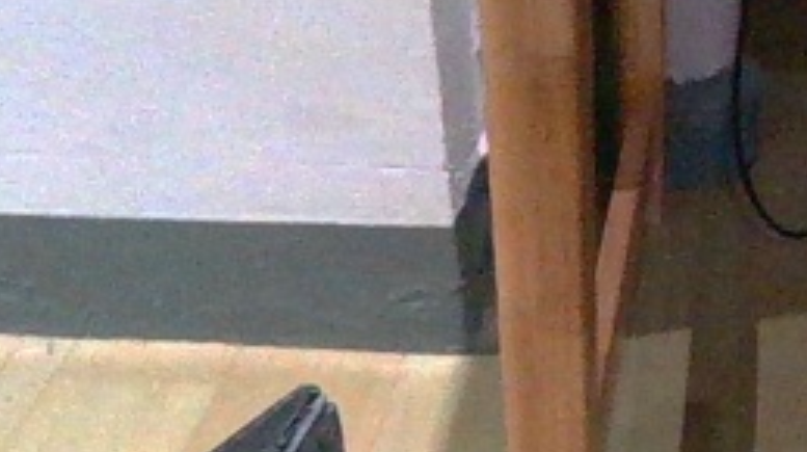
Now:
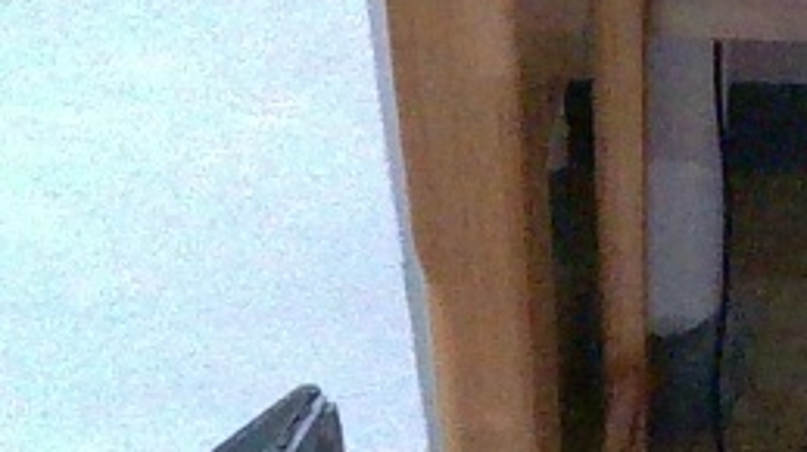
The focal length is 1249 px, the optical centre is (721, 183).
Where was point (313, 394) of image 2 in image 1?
on the gripper
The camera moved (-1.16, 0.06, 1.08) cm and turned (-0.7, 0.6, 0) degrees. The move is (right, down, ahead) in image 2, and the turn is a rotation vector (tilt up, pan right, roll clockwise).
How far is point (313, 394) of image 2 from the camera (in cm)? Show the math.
Match in image 1: it moves with the camera, so can't triangulate
Depth by eye ≈ 10.1 cm
